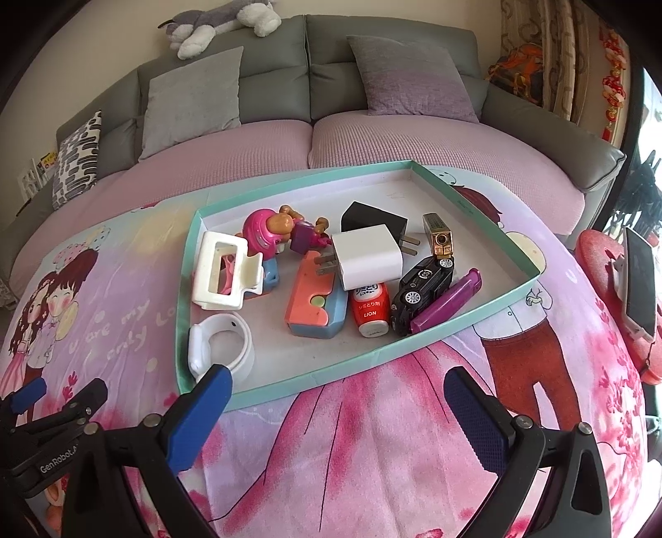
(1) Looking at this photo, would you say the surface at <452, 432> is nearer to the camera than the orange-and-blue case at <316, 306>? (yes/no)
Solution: Yes.
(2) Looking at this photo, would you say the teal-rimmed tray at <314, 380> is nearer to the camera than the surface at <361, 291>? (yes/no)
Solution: Yes.
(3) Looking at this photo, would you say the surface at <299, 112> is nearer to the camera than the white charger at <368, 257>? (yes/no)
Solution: No.
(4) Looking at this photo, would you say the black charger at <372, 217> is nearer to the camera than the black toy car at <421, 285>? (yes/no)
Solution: No.
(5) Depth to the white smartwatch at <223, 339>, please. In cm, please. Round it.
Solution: 18 centimeters.
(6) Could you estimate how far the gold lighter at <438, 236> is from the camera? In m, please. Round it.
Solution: 0.17 meters.
